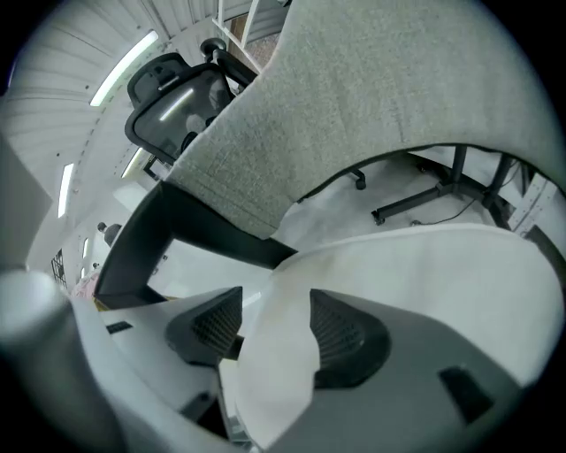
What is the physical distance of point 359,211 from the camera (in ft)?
2.190

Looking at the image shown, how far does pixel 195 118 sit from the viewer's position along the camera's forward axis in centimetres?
46.7

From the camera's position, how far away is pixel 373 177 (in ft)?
2.356

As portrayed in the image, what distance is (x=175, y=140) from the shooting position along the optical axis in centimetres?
46.7

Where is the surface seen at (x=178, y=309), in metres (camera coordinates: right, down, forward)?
(-0.054, 0.046, 0.057)

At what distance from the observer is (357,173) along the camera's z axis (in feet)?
2.316

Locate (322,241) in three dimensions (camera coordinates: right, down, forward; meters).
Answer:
(0.255, 0.088, 0.714)

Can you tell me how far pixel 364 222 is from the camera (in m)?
0.616

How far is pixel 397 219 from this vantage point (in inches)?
19.91

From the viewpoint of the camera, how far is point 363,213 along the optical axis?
2.111 ft

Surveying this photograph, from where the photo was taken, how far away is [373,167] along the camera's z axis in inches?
29.95

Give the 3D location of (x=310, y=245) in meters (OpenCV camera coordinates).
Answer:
(0.197, 0.111, 0.742)
